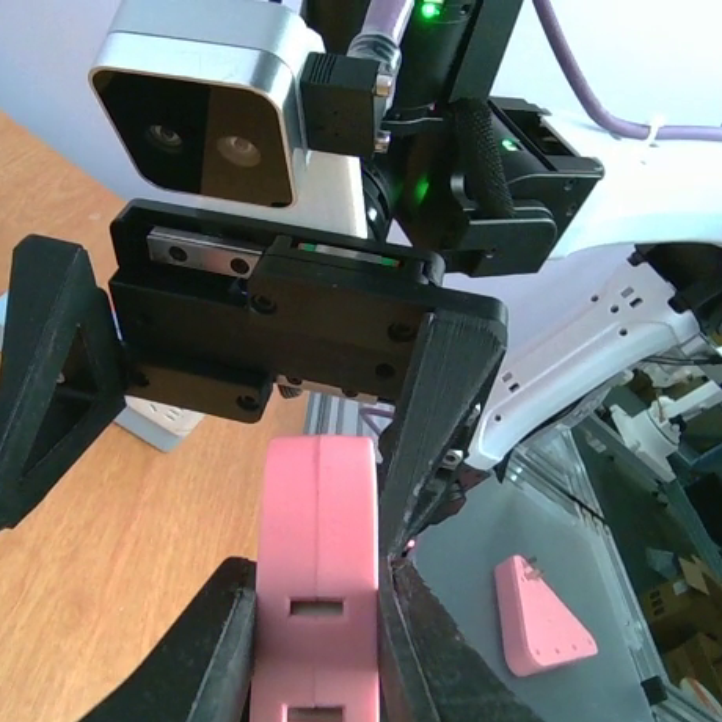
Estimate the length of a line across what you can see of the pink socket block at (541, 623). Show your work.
Real size ≈ 12.5 cm
Edge pixels: (521, 557), (555, 666)
Apparent size = √((555 − 521)² + (666 − 557)²) = 114 px
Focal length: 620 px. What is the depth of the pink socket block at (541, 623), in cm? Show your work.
Depth = focal length × real size / apparent size = 620 × 12.5 / 114 = 68.0 cm
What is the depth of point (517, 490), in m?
0.917
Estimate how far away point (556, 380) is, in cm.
45.6
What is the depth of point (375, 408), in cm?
72.3
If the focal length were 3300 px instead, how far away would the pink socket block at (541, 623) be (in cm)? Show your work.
Depth = focal length × real size / apparent size = 3300 × 12.5 / 114 = 361.8 cm
